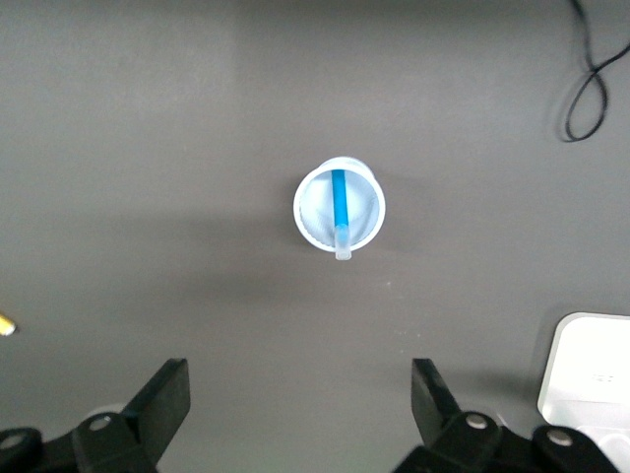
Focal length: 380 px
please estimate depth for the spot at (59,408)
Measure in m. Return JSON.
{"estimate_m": 0.598}
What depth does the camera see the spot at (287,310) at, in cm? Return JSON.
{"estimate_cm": 52.3}
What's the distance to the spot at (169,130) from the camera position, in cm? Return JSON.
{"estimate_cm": 46.7}
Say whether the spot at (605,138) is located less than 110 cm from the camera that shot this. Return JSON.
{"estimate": true}
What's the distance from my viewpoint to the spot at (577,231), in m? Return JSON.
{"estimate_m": 0.465}
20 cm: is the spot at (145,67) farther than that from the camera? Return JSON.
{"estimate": true}
